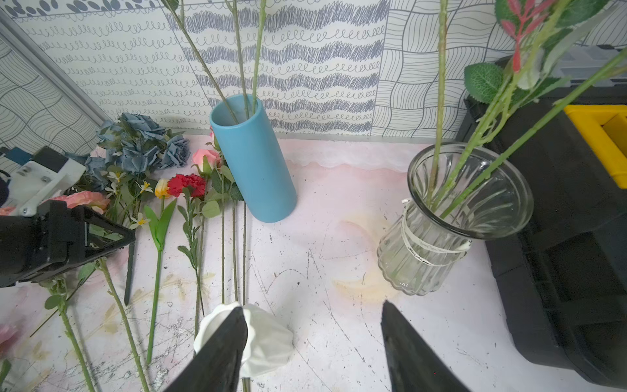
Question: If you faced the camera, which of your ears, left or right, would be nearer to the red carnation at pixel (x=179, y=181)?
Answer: Right

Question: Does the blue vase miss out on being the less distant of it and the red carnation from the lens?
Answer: No

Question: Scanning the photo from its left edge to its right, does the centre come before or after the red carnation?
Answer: After

